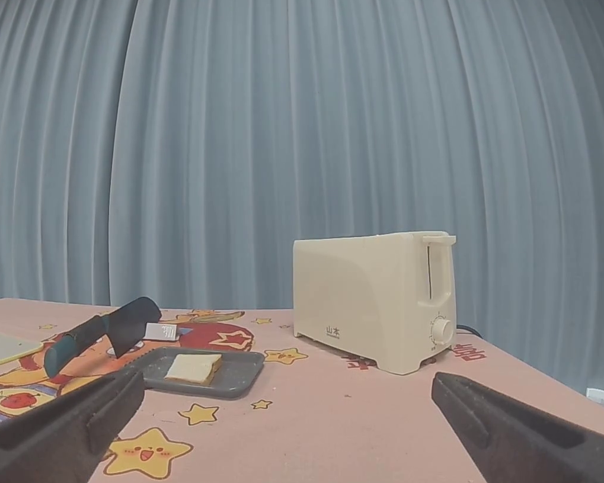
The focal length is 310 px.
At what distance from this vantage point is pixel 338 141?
120.2 centimetres

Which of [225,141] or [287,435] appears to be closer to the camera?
[287,435]

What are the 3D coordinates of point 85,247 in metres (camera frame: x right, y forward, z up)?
(-0.980, 1.221, -0.037)

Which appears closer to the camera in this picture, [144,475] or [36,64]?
[144,475]

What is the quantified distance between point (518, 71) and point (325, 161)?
3.471 feet

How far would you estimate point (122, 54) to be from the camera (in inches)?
48.20

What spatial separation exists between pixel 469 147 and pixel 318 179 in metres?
0.667

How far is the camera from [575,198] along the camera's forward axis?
1.152 meters

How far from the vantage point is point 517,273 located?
1178mm

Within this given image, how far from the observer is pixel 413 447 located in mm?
201

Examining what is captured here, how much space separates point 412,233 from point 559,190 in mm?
1341

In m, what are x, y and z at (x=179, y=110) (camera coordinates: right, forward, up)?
(-0.539, 1.242, 0.577)

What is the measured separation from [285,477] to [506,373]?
0.868ft

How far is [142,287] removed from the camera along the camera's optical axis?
1.247 m

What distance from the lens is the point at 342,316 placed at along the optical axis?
15.69 inches

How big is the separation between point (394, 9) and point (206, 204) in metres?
1.256

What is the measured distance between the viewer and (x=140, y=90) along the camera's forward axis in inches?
48.03

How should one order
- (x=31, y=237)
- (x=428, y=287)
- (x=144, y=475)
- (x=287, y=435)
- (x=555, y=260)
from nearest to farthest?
1. (x=144, y=475)
2. (x=287, y=435)
3. (x=428, y=287)
4. (x=555, y=260)
5. (x=31, y=237)

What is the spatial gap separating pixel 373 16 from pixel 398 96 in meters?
0.436

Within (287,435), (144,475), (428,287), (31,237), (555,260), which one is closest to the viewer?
(144,475)

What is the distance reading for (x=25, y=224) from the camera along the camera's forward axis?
126.0 centimetres

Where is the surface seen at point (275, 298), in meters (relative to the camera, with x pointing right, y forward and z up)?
(-0.101, 1.210, -0.226)

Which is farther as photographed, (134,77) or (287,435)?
(134,77)
